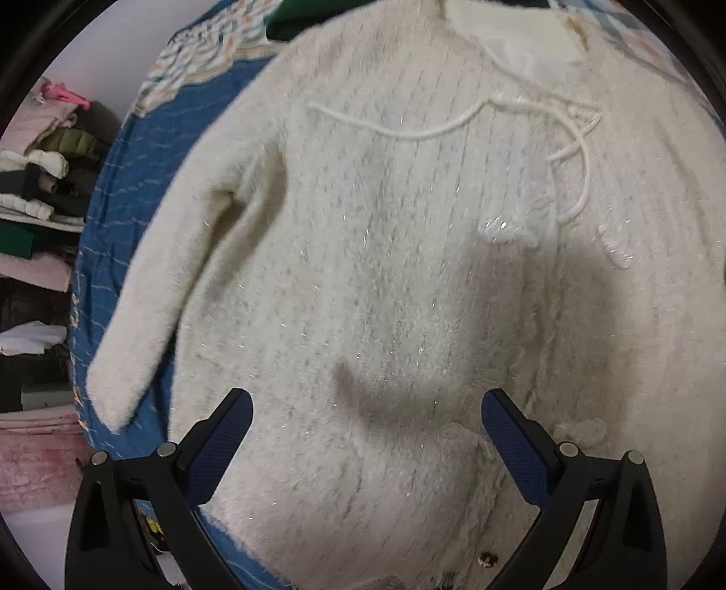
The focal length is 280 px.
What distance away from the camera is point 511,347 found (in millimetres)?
148

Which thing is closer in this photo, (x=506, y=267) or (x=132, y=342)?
(x=506, y=267)

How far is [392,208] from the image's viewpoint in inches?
6.68

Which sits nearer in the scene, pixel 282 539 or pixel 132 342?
pixel 282 539

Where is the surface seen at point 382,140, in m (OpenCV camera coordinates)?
(0.013, -0.117, 0.174)

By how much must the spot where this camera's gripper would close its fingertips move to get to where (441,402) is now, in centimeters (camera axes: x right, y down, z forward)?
(4.6, 2.3, 2.5)

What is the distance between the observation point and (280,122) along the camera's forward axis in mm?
198

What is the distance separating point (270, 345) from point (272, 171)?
5.28 inches

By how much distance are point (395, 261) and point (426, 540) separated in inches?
7.54

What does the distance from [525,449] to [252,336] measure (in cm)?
17.5

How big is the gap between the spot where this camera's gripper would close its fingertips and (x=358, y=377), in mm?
40

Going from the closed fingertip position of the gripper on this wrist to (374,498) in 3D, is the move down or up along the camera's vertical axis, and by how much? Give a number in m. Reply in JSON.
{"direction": "down", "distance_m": 0.094}

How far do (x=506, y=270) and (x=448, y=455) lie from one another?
11.7 cm

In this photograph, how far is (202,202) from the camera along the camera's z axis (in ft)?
0.684

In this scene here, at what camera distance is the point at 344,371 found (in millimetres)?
171

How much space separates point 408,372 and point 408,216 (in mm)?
96

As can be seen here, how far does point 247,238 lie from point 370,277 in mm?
100

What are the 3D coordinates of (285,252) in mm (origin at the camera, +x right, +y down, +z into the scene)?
(-55, -37, 186)

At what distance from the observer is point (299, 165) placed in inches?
7.52

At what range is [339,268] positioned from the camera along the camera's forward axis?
0.173m

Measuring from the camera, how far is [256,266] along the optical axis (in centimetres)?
19.2

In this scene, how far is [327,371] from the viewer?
6.81 inches

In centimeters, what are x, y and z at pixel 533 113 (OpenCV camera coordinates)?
(12.6, -14.4, 14.3)

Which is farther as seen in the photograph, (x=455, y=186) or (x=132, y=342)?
(x=132, y=342)

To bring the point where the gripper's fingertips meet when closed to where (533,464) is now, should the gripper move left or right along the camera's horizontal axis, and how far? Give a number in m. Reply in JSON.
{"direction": "right", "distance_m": 0.055}
